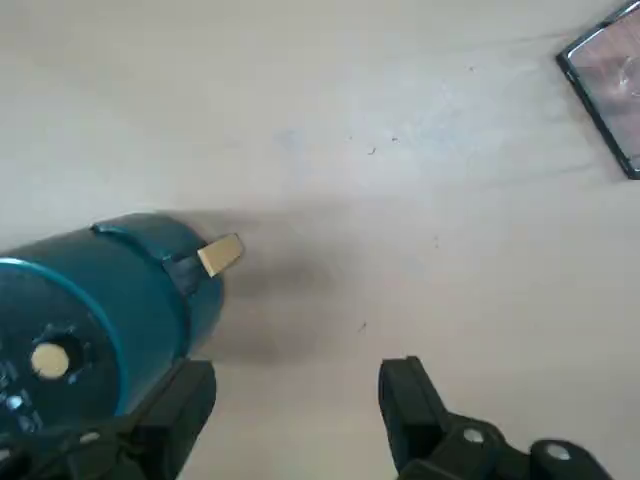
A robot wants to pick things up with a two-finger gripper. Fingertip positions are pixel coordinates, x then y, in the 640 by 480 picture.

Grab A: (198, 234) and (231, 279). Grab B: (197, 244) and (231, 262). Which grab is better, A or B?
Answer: A

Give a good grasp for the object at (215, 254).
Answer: [[206, 240], [221, 274]]

